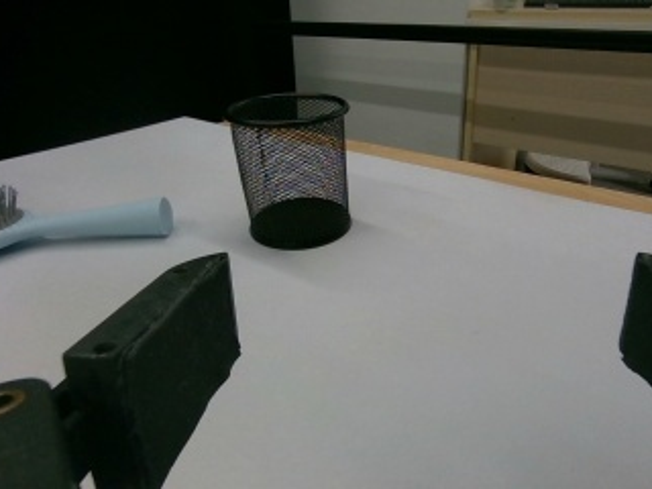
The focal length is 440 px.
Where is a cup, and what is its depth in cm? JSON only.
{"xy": [286, 125], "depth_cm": 28.5}
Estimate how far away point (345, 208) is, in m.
0.349
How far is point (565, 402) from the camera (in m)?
0.207
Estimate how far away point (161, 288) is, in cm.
7.9
